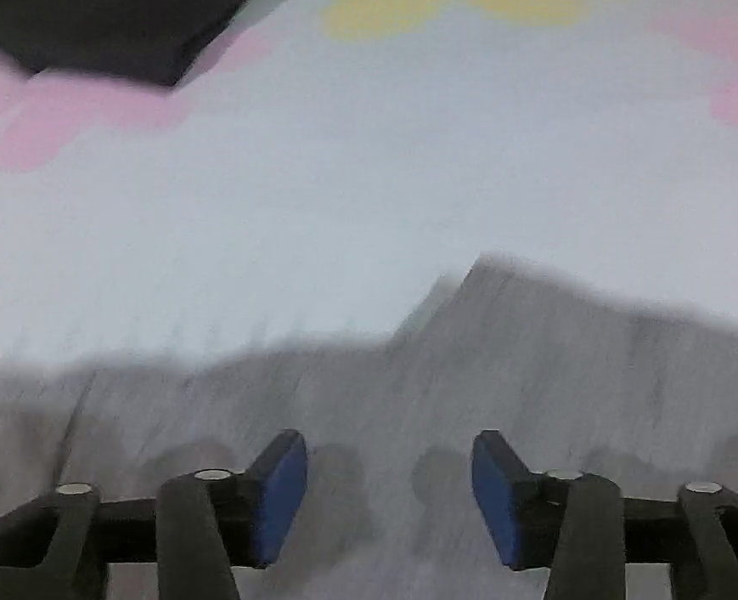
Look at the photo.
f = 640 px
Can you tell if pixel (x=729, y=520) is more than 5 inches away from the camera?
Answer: nope
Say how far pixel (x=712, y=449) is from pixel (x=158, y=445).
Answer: 9.2 inches
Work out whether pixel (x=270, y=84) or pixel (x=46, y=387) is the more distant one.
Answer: pixel (x=270, y=84)
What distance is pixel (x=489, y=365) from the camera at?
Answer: 10.1 inches
